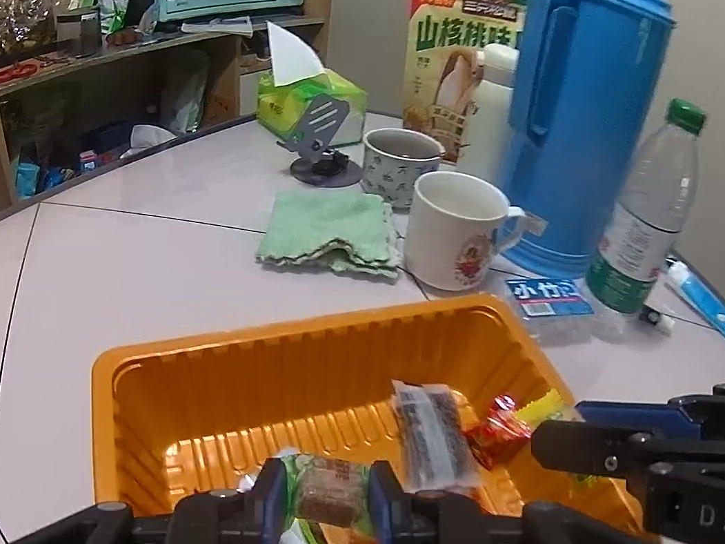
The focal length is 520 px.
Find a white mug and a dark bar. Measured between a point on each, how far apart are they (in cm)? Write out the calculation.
White mug: at (457, 230), depth ≈ 39.5 cm
Dark bar: at (429, 433), depth ≈ 31.0 cm
Gap in the image plane ≈ 15.1 cm
Depth gap = 39.5 − 31.0 = 8.5 cm
Distance = √(gap in the image plane² + depth gap²) = √(15.1² + 8.5²) = 17.3 cm
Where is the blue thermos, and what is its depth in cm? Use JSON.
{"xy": [585, 88], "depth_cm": 36.0}
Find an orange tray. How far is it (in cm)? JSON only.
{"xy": [315, 350], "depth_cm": 31.3}
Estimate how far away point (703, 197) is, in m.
0.783
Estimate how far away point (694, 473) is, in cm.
11.1
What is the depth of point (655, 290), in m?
0.500
